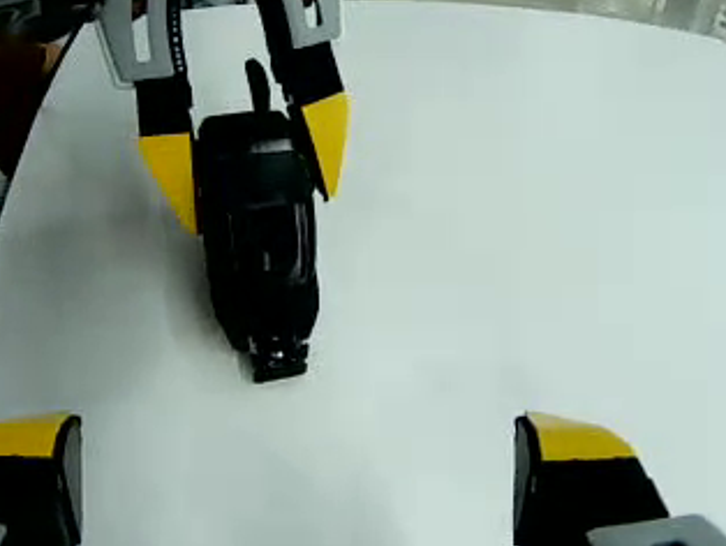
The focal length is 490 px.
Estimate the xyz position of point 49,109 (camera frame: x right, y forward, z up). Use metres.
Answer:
(-0.244, 0.311, 0.122)

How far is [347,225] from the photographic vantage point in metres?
0.277

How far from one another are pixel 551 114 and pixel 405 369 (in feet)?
0.950

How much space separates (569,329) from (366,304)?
0.112m

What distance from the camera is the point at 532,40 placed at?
51.2 centimetres

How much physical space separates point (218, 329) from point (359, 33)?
35.7 cm

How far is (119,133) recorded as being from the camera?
0.995ft

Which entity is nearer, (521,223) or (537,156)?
(521,223)

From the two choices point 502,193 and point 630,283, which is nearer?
point 630,283

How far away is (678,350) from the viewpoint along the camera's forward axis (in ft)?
0.814

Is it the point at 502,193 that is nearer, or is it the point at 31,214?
the point at 31,214

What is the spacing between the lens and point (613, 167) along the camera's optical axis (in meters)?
0.358

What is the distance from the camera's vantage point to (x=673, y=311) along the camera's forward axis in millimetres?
267

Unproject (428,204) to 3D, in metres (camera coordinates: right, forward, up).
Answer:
(0.041, 0.298, 0.041)

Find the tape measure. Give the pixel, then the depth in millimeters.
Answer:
(260, 234), 179 millimeters

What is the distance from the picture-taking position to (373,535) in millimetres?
173

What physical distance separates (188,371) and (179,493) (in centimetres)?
5.7

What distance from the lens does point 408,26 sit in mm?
479
